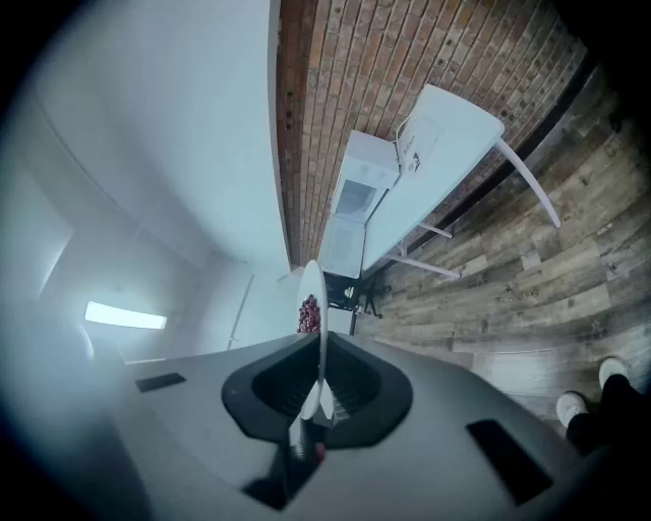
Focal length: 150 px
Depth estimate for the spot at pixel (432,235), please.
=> 127.1 cm
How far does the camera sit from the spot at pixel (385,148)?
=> 62.4 cm
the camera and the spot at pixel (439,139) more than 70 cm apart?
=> no
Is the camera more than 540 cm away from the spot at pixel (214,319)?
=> no
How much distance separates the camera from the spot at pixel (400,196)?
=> 55.6 cm
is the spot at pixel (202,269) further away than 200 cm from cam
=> yes
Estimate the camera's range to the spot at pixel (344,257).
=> 86.3 cm
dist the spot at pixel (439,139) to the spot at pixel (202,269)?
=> 358.4 cm
